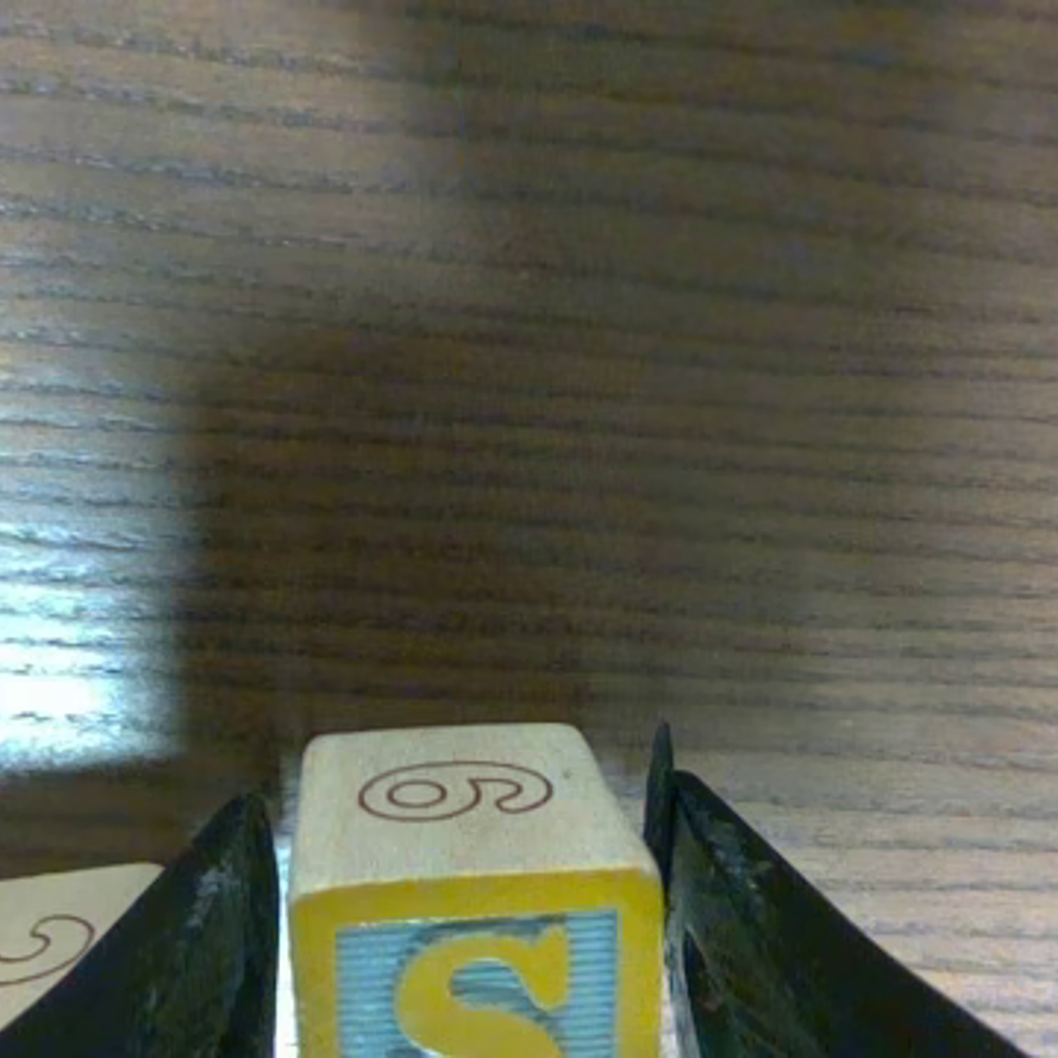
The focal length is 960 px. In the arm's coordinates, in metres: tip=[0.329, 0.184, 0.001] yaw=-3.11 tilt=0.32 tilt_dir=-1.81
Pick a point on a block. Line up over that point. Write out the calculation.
Block: at (474, 883)
Where the gripper would land: (441, 874)
Offset right in the image ≈ 0.001 m
Offset up in the image ≈ 0.008 m
Image right, in the arm's axes = (cos(yaw), sin(yaw)) = (cos(-3.11), sin(-3.11)) = (-1.000, -0.032)
Image up, in the arm's axes = (-sin(yaw), cos(yaw)) = (0.032, -1.000)
Move = offset right × image right + offset up × image up = 0.001 × (-1.000, -0.032) + 0.008 × (0.032, -1.000) = (-0.001, -0.008) m
Goal = tip + move = (0.329, 0.184) + (-0.001, -0.008) = (0.328, 0.176) m
Distance to move = √((-0.001)² + (-0.008)²) = 0.008 m
Lined up already (within 0.02 m)? 0.008 < 0.02, so yes
